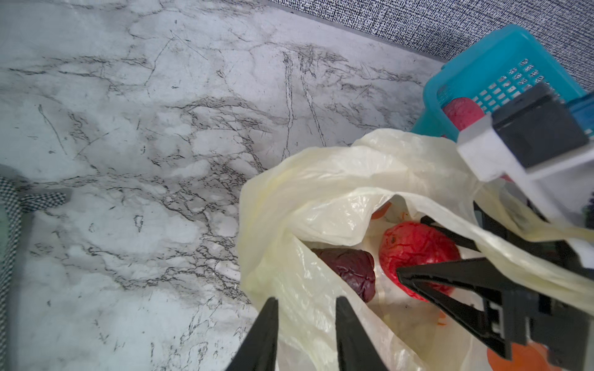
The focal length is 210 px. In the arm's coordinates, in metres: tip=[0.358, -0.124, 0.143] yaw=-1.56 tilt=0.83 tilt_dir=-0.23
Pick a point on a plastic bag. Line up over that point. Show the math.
Plastic bag: pixel (382, 161)
Going straight down, the gripper lands at: (271, 283)
Error right in the picture ≈ 0.065 m
Error up in the picture ≈ 0.084 m
Picture right, in the arm's axes = (cos(yaw), sin(yaw)) = (cos(-1.56), sin(-1.56)) = (0.011, -1.000)
Picture up, in the arm's axes = (-sin(yaw), cos(yaw)) = (1.000, 0.011)
Move = error right × picture right + error up × picture up = 0.065 × (0.011, -1.000) + 0.084 × (1.000, 0.011) = (0.085, -0.064) m
Target = tip + move = (0.358, -0.124) + (0.085, -0.064) = (0.443, -0.188) m
Distance to move = √(0.085² + (-0.064)²) = 0.106 m
Lined up before the move (within 0.02 m)? 0.106 ≥ 0.02, so no
